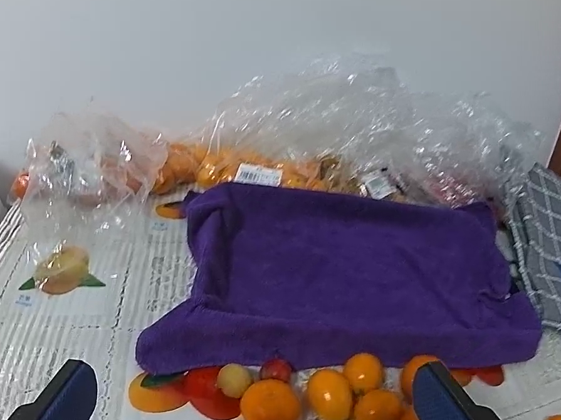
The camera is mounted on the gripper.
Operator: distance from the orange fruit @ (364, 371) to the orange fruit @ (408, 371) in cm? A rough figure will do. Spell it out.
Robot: four centimetres
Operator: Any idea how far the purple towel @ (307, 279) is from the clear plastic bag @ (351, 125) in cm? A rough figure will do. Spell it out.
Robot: twenty-five centimetres
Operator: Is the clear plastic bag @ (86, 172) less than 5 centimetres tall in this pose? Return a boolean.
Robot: false
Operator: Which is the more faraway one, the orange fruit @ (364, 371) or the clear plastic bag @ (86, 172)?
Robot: the clear plastic bag
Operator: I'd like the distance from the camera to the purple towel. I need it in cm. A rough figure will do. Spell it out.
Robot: thirty-seven centimetres
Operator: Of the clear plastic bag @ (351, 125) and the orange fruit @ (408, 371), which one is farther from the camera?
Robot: the clear plastic bag
